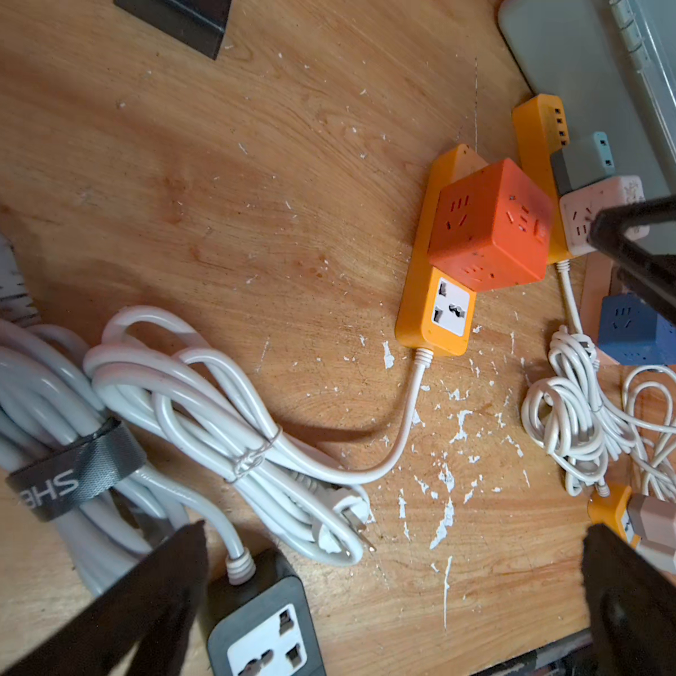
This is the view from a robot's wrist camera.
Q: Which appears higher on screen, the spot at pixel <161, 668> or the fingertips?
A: The fingertips.
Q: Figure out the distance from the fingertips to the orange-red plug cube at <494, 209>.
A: 19.2 cm.
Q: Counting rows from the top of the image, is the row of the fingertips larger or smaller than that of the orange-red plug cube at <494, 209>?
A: Larger.
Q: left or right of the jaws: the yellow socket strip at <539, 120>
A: Right.
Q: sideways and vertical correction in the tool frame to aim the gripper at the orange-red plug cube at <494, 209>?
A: Right by 6.4 cm; up by 4.3 cm.
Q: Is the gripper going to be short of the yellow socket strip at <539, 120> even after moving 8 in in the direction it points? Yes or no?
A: Yes.
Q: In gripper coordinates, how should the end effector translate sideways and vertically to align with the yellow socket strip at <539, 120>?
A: Right by 14.7 cm; up by 9.0 cm.
